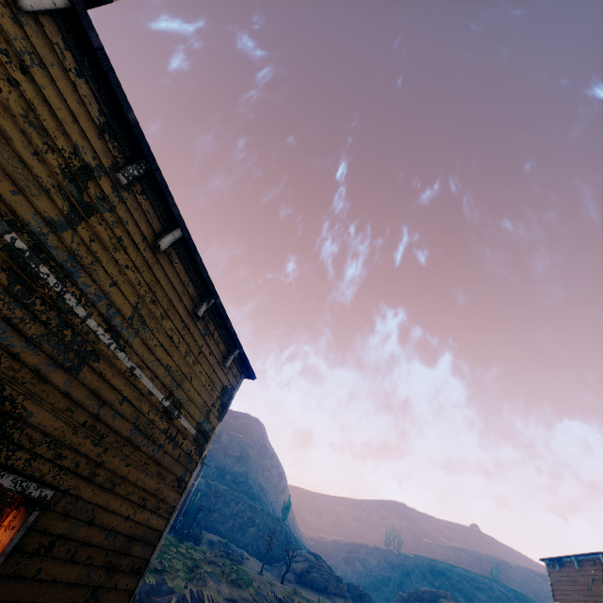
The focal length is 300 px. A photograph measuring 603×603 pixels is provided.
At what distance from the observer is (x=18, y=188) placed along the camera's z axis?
125 inches

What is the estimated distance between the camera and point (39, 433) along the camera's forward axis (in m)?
3.62

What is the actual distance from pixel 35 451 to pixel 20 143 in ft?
11.4

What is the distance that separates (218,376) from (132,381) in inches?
97.9

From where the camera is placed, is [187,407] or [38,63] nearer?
[38,63]

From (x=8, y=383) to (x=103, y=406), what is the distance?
1.32 meters

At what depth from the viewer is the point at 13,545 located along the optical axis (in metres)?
3.38

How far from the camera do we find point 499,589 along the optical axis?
56.1 metres

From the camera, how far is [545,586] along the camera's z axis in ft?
227

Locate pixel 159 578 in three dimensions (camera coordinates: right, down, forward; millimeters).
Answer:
(-8598, 16824, 18281)

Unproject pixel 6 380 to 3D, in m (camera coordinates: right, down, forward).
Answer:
(-3.18, 0.85, 3.25)

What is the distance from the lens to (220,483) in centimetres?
5331

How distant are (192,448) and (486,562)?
100570mm

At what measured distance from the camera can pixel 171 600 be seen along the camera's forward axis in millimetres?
17484

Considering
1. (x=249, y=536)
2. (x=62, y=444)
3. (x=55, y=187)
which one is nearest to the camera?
(x=55, y=187)

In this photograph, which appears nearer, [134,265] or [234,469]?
[134,265]

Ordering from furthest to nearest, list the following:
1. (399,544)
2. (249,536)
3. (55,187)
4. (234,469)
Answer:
(399,544)
(234,469)
(249,536)
(55,187)

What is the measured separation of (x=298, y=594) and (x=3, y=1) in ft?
122

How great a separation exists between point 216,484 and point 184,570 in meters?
34.9

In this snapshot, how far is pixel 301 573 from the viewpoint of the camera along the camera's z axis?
38344 mm

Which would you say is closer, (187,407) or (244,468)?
(187,407)

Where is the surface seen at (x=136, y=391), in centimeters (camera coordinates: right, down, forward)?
(-270, 147, 492)

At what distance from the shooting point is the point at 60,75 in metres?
3.44
